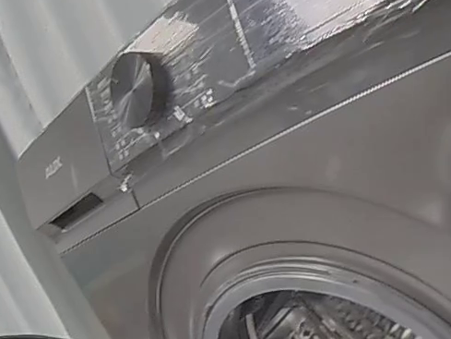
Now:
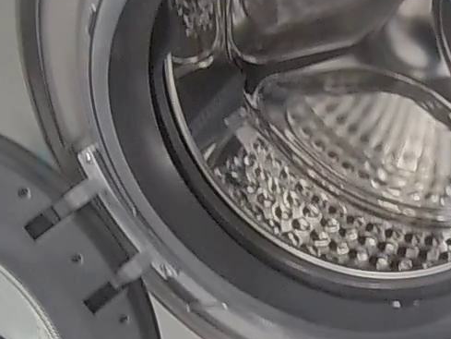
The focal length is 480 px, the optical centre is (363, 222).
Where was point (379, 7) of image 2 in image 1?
hidden
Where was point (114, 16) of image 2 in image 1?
[224, 313]
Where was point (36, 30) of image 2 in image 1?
[156, 297]
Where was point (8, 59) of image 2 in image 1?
[130, 306]
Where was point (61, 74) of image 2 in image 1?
[174, 325]
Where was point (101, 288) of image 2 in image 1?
out of view
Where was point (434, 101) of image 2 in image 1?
hidden
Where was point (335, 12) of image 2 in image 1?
hidden
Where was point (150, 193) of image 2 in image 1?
out of view
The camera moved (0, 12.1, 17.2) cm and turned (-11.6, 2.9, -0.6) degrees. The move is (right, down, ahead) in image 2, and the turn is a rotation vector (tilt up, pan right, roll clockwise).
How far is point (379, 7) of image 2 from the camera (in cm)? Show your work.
Match in image 1: hidden, so can't triangulate
Depth by eye ≈ 48.8 cm
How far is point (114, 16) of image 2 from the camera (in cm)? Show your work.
Match in image 1: (224, 313)
Lens distortion: too large to triangulate
Depth by eye ≈ 26.0 cm
